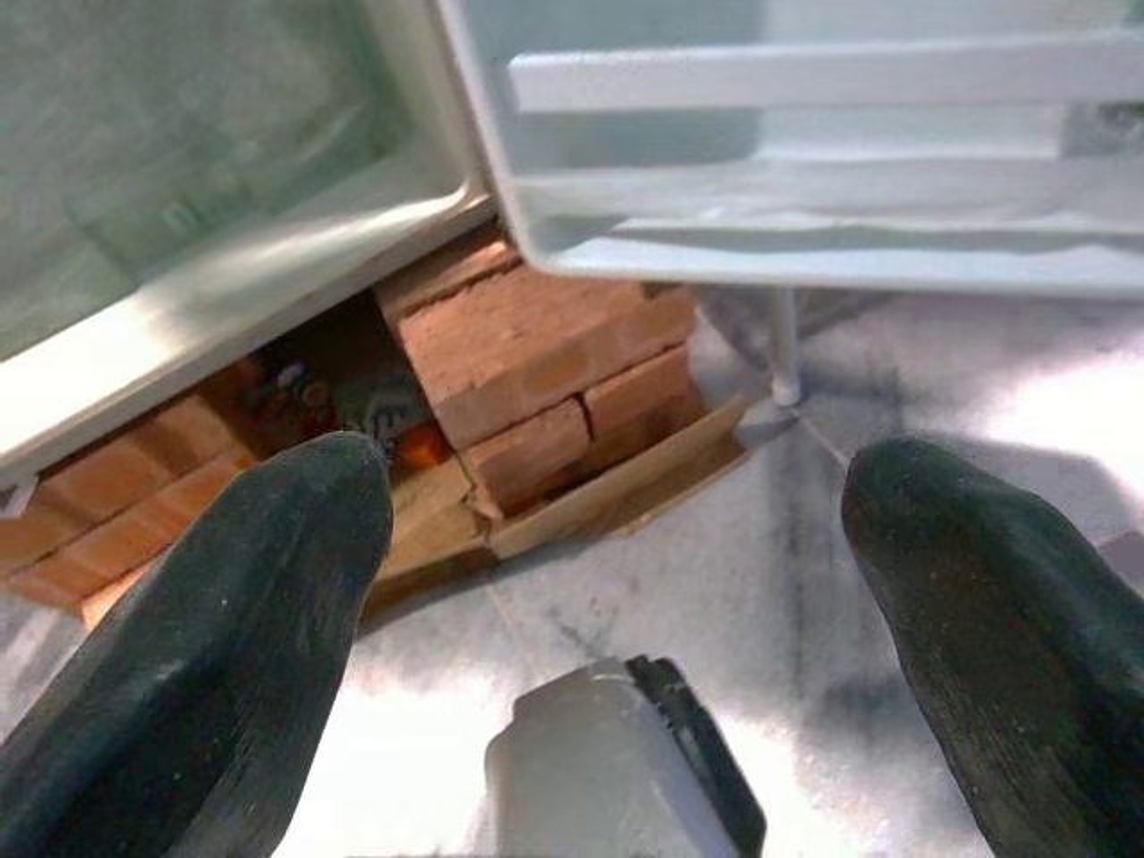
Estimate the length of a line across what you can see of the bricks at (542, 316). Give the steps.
Real size ≈ 10.6 cm
Opposite edges: (518, 267), (578, 391)
Size in pixels = √((578 − 518)² + (391 − 267)²) = 138 px
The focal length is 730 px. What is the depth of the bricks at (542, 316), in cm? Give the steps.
Depth = focal length × real size / size in pixels = 730 × 10.6 / 138 = 56.1 cm
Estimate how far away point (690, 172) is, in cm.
36.6
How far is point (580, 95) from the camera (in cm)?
33.3
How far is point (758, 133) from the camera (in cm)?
35.1
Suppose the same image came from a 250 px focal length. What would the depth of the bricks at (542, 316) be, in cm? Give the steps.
Depth = focal length × real size / size in pixels = 250 × 10.6 / 138 = 19.2 cm
